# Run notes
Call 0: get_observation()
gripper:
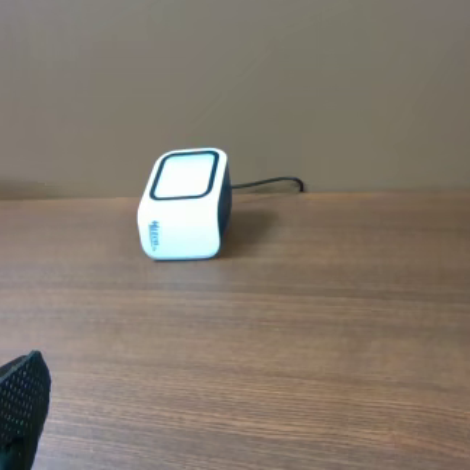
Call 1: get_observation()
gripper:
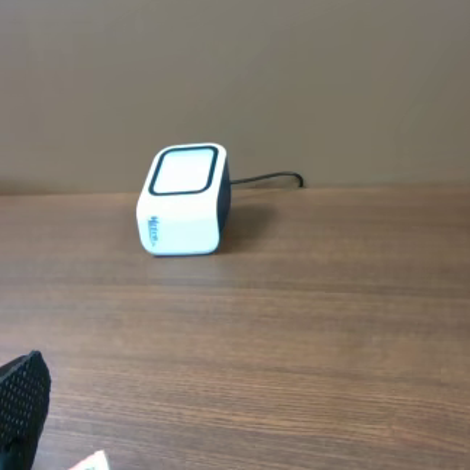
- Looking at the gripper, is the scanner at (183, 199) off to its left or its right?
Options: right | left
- left
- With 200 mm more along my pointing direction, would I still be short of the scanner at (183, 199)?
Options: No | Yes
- Yes
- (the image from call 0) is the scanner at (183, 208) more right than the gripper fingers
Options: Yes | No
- No
